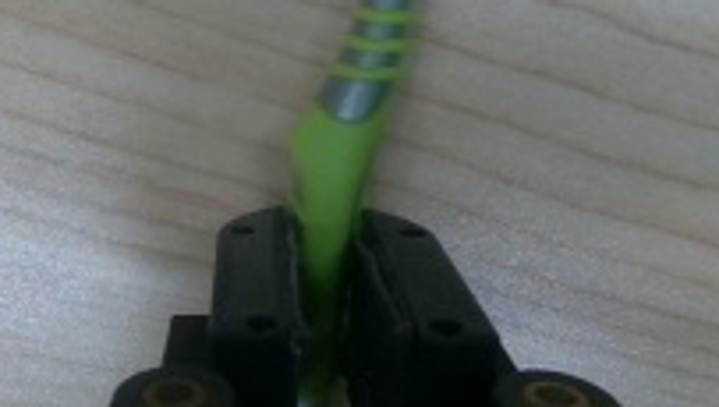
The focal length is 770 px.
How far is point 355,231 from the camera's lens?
0.092 meters

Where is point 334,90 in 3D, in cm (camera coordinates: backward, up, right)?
(-10.4, 1.5, -0.4)

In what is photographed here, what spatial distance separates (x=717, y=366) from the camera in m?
0.123

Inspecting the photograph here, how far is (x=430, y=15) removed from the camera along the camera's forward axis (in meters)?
0.107

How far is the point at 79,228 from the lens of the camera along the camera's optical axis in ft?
0.341

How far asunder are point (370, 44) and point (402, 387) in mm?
49

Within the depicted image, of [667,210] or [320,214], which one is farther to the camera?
[667,210]

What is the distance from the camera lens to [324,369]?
0.309 ft

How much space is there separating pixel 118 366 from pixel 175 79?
4.2cm

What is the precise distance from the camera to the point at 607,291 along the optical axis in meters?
0.118

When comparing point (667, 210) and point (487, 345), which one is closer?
point (487, 345)

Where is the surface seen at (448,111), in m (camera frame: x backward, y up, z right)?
(-0.110, 0.013, 0.012)

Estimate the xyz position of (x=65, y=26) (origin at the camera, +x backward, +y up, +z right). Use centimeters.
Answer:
(-9.9, 2.4, -3.9)

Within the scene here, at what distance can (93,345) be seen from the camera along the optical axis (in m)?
0.107

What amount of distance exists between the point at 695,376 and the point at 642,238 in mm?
24

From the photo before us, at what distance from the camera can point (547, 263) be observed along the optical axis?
0.381 feet

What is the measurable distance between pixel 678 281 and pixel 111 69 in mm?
87

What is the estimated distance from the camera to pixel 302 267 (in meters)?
0.091

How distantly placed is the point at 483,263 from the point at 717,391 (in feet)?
0.138

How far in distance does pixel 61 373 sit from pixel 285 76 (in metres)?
0.054

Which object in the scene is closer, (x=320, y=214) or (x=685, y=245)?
(x=320, y=214)
